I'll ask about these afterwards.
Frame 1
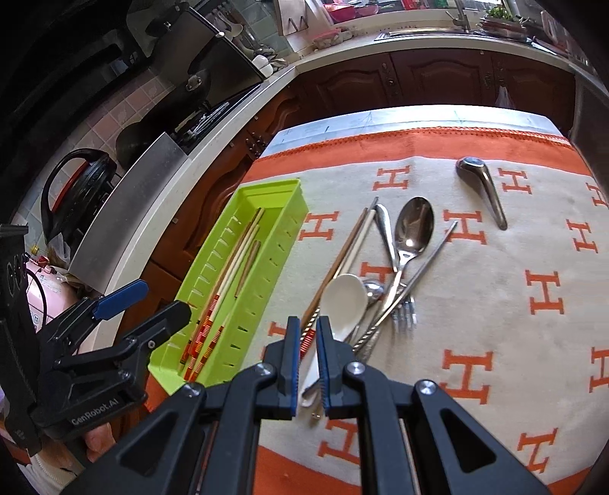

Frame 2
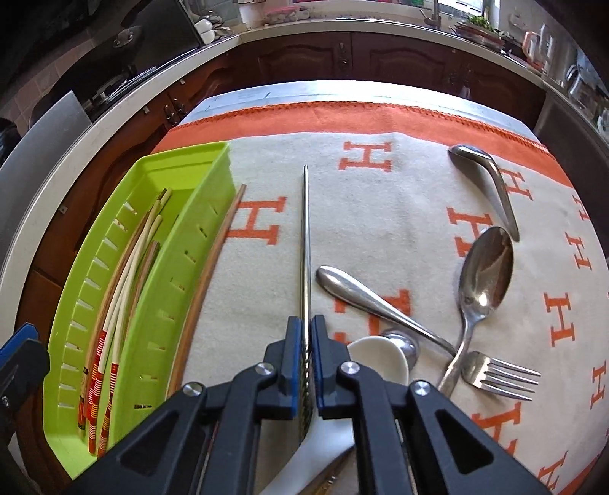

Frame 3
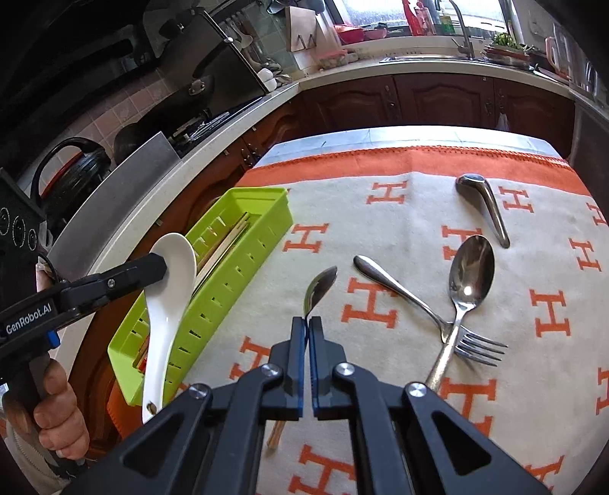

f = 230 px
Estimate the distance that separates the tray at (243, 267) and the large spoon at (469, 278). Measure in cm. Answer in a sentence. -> The real-world distance between the tray at (243, 267) and the large spoon at (469, 278) is approximately 21.6 centimeters.
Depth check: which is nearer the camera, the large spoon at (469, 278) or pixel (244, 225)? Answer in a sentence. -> Of the large spoon at (469, 278) and pixel (244, 225), the lower depth value goes to the large spoon at (469, 278).
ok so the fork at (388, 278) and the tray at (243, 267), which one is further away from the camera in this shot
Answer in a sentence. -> Comparing how far the fork at (388, 278) and the tray at (243, 267) are from the camera, the farther is the tray.
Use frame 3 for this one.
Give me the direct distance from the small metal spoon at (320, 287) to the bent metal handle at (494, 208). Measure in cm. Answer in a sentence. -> The vector from the small metal spoon at (320, 287) to the bent metal handle at (494, 208) has a length of 20.4 centimeters.
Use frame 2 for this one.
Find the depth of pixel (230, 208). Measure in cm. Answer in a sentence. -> The photo places pixel (230, 208) at a depth of 17.9 centimeters.
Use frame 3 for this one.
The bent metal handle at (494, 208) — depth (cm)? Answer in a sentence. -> The camera depth at the bent metal handle at (494, 208) is 17.6 centimeters.
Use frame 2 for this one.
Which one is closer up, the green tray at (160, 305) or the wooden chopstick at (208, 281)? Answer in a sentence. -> Of the green tray at (160, 305) and the wooden chopstick at (208, 281), the one in front from the camera's view is the green tray.
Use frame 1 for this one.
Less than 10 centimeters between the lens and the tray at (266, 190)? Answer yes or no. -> No
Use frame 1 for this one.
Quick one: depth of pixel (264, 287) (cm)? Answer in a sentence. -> Pixel (264, 287) sits 25.2 centimeters from the camera.
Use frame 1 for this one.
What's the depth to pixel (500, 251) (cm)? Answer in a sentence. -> Along the camera's viewing axis, pixel (500, 251) is 16.9 centimeters out.
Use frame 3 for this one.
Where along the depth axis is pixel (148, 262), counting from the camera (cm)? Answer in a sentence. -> Pixel (148, 262) is at a depth of 12.3 centimeters.
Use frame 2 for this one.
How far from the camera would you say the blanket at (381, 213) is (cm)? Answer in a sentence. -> The estimated depth of the blanket at (381, 213) from the camera is 16.0 centimeters.
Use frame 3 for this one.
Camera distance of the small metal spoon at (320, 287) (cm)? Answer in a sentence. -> The small metal spoon at (320, 287) sits 12.7 centimeters from the camera.
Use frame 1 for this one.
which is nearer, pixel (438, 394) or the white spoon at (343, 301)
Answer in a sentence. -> Of pixel (438, 394) and the white spoon at (343, 301), nearest the camera position is pixel (438, 394).
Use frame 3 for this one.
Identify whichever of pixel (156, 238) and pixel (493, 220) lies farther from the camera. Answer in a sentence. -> Between pixel (156, 238) and pixel (493, 220), the more distant from the lens is pixel (156, 238).
